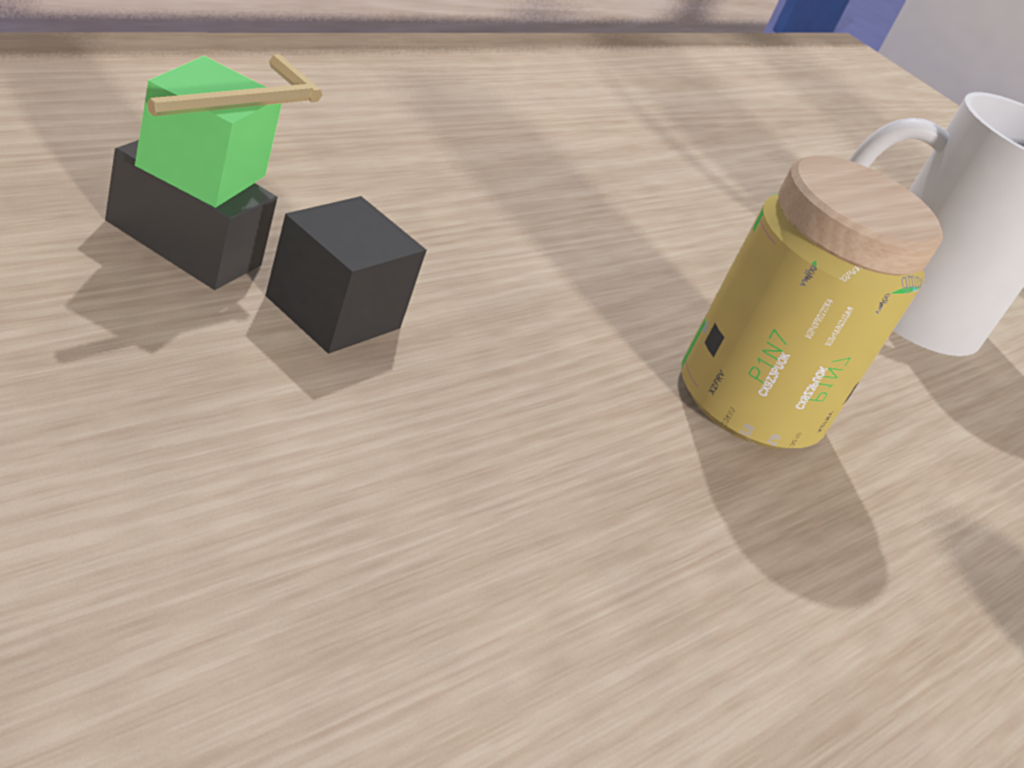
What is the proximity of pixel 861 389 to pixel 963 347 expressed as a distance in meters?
0.090

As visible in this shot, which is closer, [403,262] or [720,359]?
[403,262]

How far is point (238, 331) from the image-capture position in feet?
1.403

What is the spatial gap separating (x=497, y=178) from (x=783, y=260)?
0.195 m

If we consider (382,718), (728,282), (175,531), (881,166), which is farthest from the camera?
(881,166)

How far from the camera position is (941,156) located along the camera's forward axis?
0.568m

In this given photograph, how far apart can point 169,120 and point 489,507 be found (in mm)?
177

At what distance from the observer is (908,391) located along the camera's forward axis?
555 mm

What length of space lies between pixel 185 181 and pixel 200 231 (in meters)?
0.019

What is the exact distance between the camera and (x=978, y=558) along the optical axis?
469 millimetres

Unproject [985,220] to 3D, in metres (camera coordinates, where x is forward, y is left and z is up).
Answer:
(0.554, -0.224, 0.077)

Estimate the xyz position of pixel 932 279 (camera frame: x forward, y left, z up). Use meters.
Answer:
(0.577, -0.207, 0.051)

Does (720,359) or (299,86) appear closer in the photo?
(299,86)

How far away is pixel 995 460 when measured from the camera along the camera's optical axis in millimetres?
532

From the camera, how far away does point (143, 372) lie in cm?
39.5

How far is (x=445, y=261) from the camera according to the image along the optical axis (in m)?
0.510

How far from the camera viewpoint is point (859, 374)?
0.461 metres
